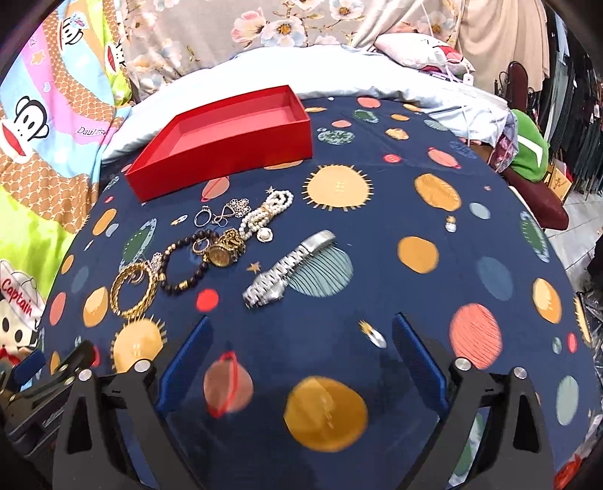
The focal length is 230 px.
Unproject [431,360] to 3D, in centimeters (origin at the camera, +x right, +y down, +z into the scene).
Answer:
(4.9, 4.1, 7.3)

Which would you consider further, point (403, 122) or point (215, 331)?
point (403, 122)

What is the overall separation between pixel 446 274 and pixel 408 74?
0.796 m

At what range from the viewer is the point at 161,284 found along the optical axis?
17.4cm

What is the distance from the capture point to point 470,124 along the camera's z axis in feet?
1.329

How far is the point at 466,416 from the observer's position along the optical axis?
0.140 feet

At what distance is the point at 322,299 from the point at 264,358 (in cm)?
5.6

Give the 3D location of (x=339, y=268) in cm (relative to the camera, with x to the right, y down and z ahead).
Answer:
(2.7, 1.1, 17.2)

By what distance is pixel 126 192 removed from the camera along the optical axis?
0.982 feet

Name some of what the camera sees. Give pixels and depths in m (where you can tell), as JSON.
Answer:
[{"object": "shallow red cardboard box", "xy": [226, 150], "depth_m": 0.234}, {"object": "thick gold braided bangle", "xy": [132, 290]}, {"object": "silver metal-link watch", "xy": [286, 268], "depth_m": 0.168}, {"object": "small gold watch", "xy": [221, 255], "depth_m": 0.178}, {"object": "dark blue planet-print cloth", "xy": [377, 264], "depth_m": 0.171}]

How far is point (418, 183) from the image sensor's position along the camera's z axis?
0.222 metres

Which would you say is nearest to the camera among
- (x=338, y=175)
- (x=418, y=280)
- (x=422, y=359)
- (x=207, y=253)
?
(x=422, y=359)

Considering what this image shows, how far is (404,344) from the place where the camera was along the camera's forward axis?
99mm

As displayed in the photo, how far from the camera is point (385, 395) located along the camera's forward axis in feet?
0.375

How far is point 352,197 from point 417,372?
0.560ft

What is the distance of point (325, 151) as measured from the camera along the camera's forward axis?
0.272m

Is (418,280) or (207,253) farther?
(207,253)

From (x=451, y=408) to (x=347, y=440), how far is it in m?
0.083
